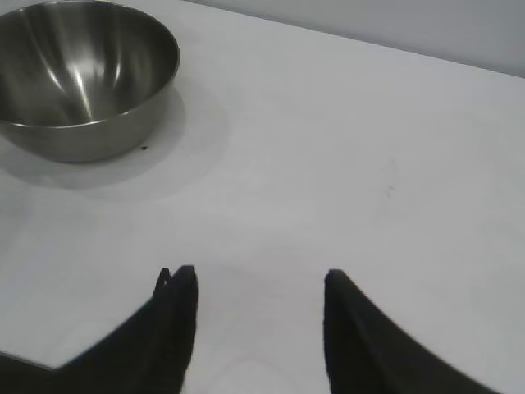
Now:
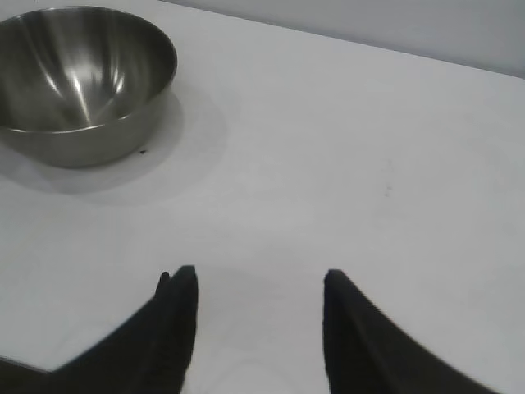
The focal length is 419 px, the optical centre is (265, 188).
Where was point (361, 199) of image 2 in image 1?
[363, 198]
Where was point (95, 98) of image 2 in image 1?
[97, 93]
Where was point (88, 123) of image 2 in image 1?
[89, 118]
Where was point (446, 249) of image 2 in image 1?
[448, 251]
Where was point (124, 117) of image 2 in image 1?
[125, 113]
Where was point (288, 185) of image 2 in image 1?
[289, 183]
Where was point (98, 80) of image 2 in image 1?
[100, 75]
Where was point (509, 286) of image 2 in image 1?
[510, 288]
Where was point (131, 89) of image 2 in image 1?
[133, 84]
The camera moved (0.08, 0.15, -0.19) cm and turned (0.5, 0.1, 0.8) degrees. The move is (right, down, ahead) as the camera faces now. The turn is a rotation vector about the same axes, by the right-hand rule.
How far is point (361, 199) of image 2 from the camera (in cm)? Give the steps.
Same point in image 1: (363, 198)
Lens distortion: small
With the camera's turn undone = (363, 198) rotated by (-0.5, -0.1, -0.8) degrees = (362, 200)
Disparity in x = 362 - 361 = 1 px, too small to triangulate
Depth by eye ~ 38.3 cm
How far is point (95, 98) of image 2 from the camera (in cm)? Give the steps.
Same point in image 1: (97, 93)
Lens distortion: small
With the camera's turn undone = (97, 93) rotated by (-0.5, -0.1, -0.8) degrees = (95, 99)
Disparity in y = 99 - 98 = 1 px, too small to triangulate
Depth by eye ~ 42.5 cm
